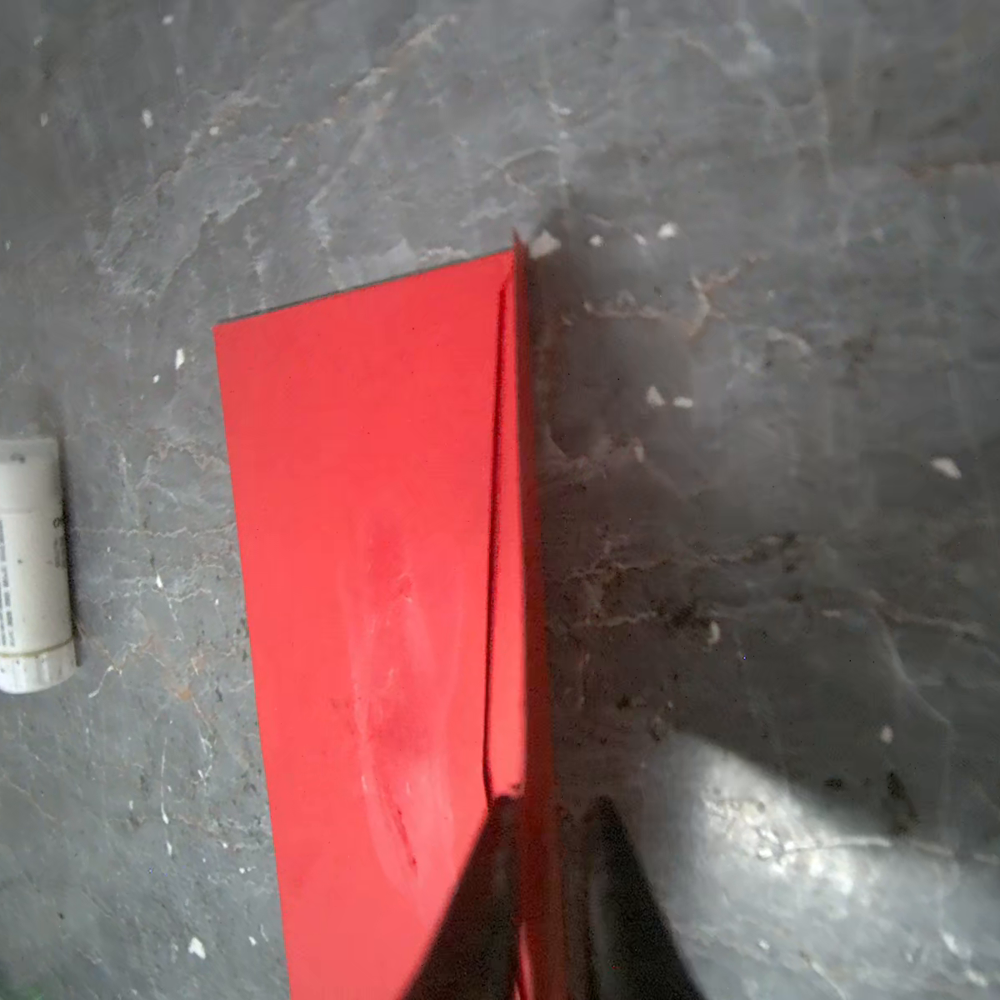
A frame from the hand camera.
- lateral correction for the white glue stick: Left
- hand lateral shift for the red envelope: Left 1.7 inches
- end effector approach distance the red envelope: 2.3 inches
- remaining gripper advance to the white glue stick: 5.1 inches
